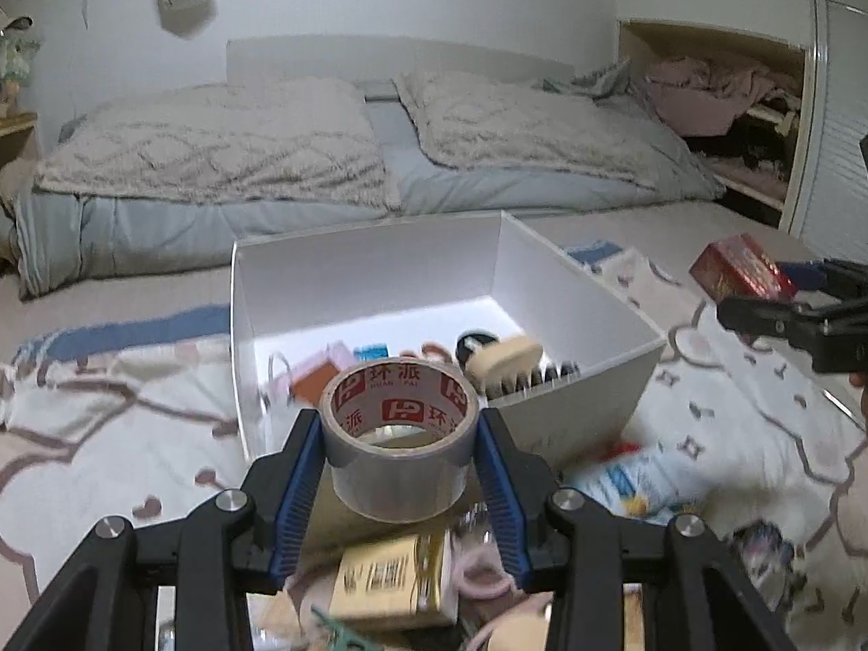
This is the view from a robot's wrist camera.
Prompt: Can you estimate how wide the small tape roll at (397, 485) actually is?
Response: 41 millimeters, roughly.

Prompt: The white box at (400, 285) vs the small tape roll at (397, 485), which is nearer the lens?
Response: Pretty sure it's the small tape roll.

